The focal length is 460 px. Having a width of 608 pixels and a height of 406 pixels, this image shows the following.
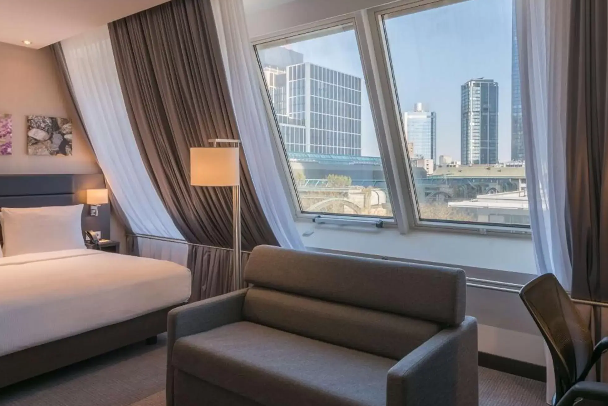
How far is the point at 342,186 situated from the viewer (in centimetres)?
436

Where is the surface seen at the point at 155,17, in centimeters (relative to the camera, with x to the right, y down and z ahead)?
(-125, -157, 390)

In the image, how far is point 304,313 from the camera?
285 cm

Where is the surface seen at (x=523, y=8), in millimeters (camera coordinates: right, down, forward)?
(1194, -1058, 2396)

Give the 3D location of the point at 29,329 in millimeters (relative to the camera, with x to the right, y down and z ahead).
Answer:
(-1696, 780, 3025)

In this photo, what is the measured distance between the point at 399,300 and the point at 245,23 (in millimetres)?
2338

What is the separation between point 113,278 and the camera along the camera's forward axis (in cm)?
356

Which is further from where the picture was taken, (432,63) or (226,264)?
(226,264)

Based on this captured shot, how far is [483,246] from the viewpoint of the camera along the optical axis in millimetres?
3553

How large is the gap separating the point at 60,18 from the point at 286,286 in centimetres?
308

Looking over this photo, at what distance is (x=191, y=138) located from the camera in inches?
162

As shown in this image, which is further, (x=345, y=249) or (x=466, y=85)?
(x=345, y=249)

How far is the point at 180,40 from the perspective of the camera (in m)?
3.78

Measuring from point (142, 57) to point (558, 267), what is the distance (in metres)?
3.68

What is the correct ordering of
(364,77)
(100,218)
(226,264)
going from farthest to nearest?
1. (100,218)
2. (226,264)
3. (364,77)

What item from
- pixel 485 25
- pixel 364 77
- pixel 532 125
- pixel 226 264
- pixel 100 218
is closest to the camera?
pixel 532 125

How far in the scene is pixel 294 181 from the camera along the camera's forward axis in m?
4.71

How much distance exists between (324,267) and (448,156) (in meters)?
1.47

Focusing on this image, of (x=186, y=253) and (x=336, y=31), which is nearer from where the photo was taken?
(x=336, y=31)

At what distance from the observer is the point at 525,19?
241 cm

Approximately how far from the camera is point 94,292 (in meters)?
3.35

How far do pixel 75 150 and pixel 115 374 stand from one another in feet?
10.2

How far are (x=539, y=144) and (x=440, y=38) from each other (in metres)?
1.28
